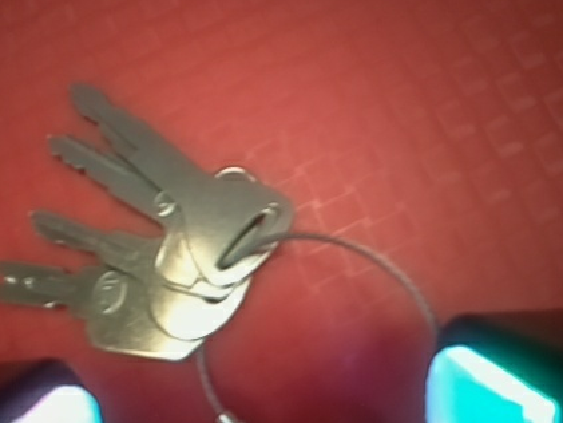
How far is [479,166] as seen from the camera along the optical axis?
0.101m

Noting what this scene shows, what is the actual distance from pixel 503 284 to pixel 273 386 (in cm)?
5.5

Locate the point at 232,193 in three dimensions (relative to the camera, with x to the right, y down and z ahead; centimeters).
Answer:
(-1.1, -0.4, 9.7)

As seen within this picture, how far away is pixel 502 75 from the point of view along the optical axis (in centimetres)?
10.5

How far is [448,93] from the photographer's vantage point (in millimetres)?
104

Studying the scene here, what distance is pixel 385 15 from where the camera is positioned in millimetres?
106

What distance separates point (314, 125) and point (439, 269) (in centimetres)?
4.2

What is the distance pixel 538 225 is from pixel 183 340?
83 mm

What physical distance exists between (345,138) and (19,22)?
0.275ft

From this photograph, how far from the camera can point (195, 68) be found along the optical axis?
102mm

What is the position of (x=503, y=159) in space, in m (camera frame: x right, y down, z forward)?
(0.051, -0.012, 0.102)

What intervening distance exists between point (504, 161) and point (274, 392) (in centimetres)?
7.3

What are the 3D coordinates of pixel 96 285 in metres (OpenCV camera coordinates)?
(-0.040, 0.016, 0.093)

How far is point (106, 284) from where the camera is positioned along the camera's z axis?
9.3cm

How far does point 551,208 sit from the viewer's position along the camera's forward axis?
0.100 meters

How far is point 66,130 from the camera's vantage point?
0.325 ft

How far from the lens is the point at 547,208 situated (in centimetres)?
10.0

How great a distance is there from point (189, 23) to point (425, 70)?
0.057 m
